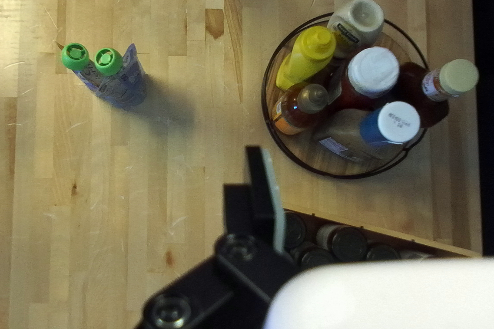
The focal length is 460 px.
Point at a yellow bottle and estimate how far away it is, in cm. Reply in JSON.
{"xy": [313, 46], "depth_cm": 52.1}
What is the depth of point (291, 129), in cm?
59.4
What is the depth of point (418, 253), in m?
0.626
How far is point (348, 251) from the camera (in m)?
0.563
